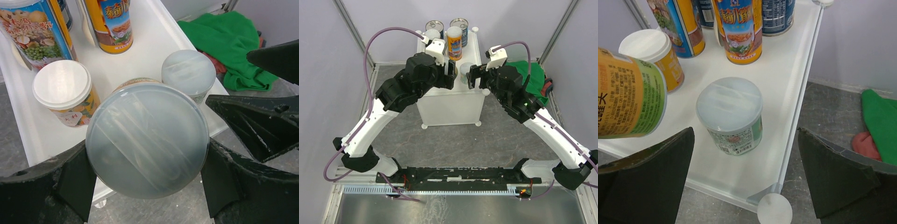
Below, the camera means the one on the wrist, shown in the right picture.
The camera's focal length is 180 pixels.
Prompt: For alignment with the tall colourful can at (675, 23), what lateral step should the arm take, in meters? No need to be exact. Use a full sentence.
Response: The lateral shift required before the jaws line up with the tall colourful can at (675, 23) is 0.10 meters to the left.

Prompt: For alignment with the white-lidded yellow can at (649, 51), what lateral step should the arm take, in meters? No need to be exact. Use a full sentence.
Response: The lateral shift required before the jaws line up with the white-lidded yellow can at (649, 51) is 0.12 meters to the left.

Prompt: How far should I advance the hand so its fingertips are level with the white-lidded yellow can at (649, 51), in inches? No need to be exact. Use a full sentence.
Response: The forward distance from the fingertips along the gripper's pointing direction to the white-lidded yellow can at (649, 51) is 5 inches.

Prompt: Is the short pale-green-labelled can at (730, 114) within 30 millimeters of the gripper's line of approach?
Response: yes

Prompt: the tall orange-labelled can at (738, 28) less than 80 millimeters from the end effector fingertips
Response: no

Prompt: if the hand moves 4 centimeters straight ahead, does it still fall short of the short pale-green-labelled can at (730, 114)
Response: no

